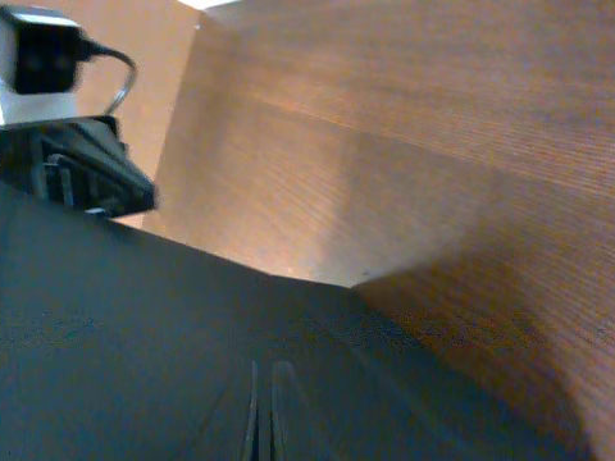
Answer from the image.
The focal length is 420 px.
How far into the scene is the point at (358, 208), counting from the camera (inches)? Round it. 15 inches
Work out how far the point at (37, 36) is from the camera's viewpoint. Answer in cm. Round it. 22 centimetres
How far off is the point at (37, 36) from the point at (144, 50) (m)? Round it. 0.67 metres
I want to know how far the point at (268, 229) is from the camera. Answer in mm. 494 millimetres
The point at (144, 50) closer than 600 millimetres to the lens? Nope
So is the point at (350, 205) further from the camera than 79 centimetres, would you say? Nope
